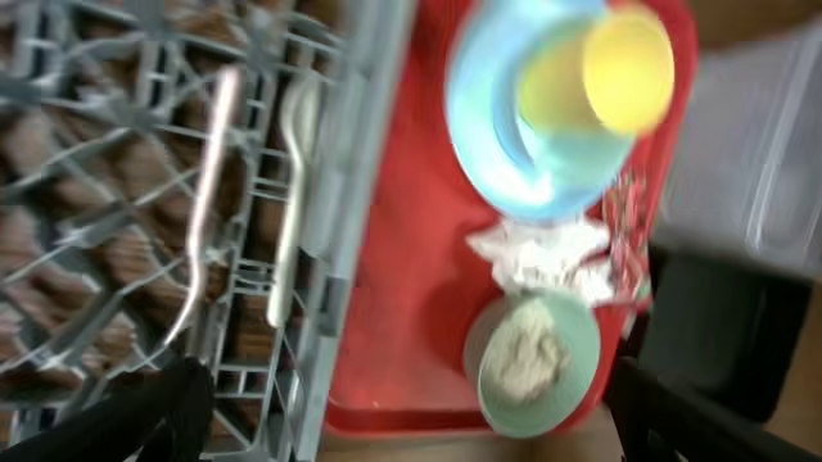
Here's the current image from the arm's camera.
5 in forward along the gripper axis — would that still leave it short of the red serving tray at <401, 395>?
yep
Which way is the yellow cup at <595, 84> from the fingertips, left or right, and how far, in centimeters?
right 11.1 cm
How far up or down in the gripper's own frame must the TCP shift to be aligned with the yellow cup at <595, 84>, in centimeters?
up 4.2 cm
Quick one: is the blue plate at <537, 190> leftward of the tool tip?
nope
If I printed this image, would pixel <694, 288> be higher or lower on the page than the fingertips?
higher
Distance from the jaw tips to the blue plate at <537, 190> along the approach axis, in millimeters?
249 mm
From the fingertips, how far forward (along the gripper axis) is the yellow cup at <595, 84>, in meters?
0.194 m
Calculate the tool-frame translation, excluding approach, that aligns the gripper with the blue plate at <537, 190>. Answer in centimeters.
right 10.2 cm, down 4.7 cm
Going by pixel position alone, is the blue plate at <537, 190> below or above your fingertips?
above
